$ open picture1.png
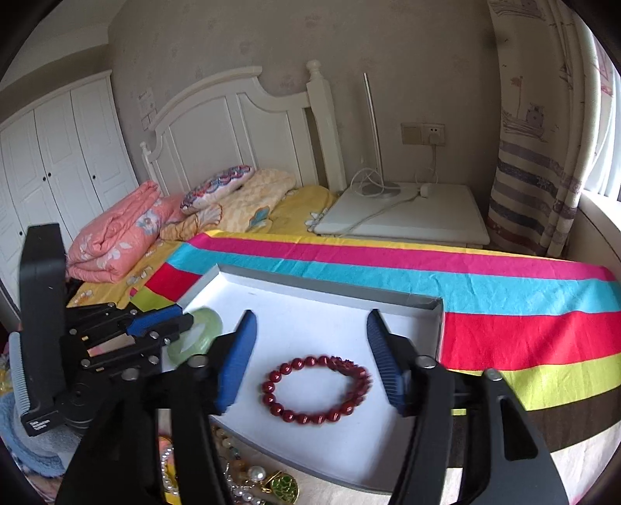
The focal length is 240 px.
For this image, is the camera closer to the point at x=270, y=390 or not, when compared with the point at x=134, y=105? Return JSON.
{"answer": true}
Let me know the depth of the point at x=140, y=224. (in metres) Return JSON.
{"answer_m": 0.91}
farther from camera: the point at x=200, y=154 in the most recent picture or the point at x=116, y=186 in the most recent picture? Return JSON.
{"answer": "point at x=116, y=186 in the most recent picture"}
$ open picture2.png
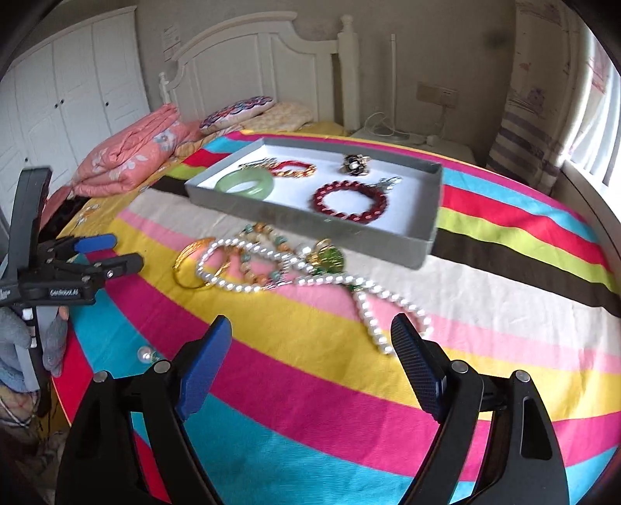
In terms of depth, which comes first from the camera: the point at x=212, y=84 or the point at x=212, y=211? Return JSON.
{"answer": "point at x=212, y=211"}
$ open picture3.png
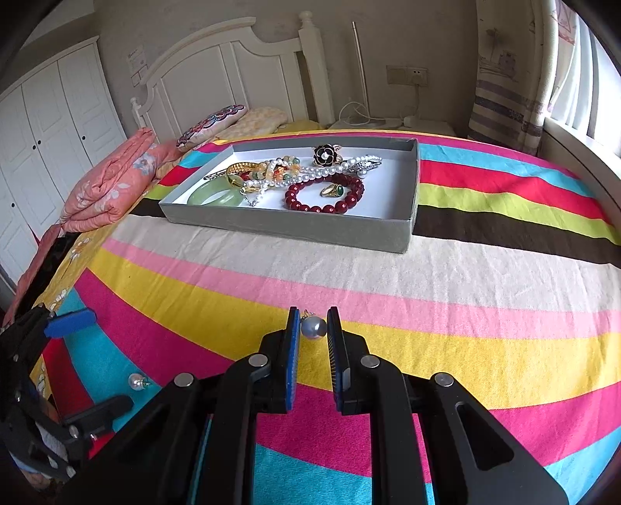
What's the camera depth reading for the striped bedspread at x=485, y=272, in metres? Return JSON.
{"answer_m": 0.14}
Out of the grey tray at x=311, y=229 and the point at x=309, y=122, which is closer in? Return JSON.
{"answer": "grey tray at x=311, y=229"}
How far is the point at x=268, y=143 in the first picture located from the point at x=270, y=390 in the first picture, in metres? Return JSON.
{"answer_m": 1.07}
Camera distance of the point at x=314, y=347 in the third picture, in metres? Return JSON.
{"answer_m": 0.14}
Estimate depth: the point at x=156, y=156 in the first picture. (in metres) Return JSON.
{"answer_m": 1.38}
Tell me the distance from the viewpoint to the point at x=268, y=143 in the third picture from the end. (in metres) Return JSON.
{"answer_m": 1.01}
